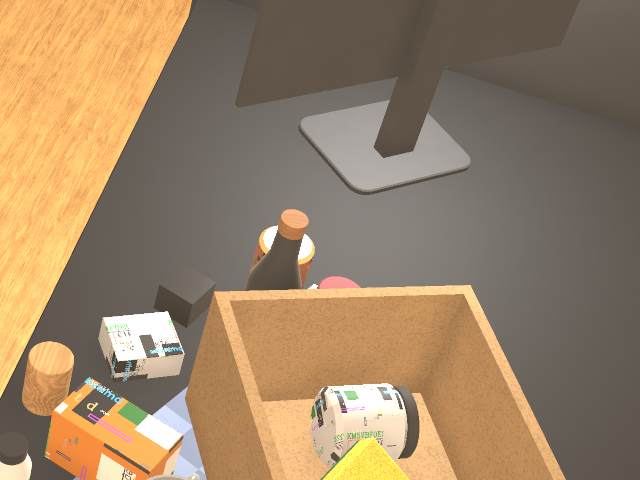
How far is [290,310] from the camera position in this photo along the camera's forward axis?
1.479 meters

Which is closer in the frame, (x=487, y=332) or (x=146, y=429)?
(x=146, y=429)

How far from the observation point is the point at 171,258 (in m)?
1.719

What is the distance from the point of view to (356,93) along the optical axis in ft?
6.846

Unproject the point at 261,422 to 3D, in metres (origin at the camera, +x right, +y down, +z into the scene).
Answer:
(-0.056, 0.175, 1.328)

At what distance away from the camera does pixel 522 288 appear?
1843 mm

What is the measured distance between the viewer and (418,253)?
1.844 m

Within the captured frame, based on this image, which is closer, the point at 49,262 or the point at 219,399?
the point at 219,399

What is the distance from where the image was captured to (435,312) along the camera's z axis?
61.00 inches

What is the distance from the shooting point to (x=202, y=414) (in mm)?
1490

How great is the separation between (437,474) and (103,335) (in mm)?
408

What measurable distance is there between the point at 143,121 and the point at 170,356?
0.470 m

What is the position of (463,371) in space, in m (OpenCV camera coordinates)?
(0.160, 0.146, 1.543)

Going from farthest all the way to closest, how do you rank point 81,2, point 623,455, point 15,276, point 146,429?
point 81,2, point 15,276, point 623,455, point 146,429

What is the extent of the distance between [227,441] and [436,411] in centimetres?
30.4

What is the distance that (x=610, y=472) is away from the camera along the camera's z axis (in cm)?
163.3

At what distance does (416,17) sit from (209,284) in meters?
0.475
